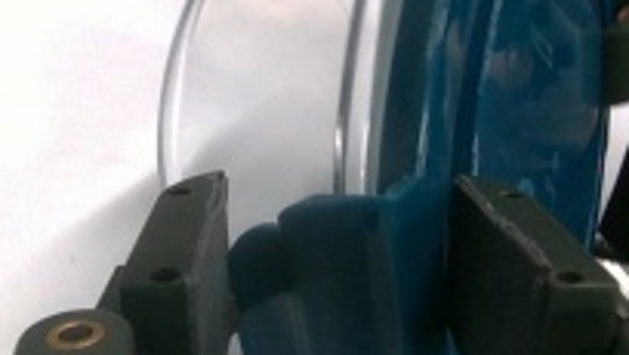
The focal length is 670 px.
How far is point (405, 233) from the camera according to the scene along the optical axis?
104 millimetres

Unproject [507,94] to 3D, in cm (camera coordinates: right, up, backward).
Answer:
(4.6, 2.0, -16.5)

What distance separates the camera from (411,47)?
114 mm

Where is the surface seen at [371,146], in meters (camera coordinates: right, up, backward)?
(0.010, 0.005, -0.115)

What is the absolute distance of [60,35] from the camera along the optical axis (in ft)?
0.669

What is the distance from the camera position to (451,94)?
0.117 meters

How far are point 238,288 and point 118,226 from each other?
0.074 metres

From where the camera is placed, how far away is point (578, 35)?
18.3 cm

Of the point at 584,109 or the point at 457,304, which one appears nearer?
the point at 457,304

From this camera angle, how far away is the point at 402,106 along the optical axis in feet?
0.370

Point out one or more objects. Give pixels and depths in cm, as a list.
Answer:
- blue lid latch [343, 325]: 10.9 cm

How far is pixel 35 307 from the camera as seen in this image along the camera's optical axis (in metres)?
0.153

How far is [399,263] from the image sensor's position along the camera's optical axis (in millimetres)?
103

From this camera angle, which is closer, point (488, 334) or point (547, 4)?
point (488, 334)

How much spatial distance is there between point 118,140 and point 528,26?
4.53 inches

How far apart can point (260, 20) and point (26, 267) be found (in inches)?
3.16

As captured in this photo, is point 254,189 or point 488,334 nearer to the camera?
point 488,334

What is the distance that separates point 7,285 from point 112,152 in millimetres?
53
